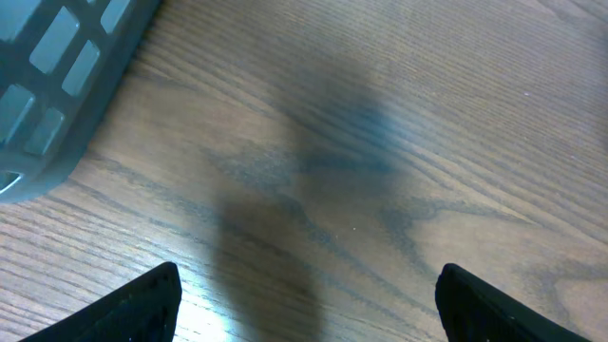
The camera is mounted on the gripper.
To reach the grey plastic basket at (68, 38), how far do I go left or right, up or down, forward or back in cm? Answer: left by 10.1, up by 6.6 and forward by 7.2
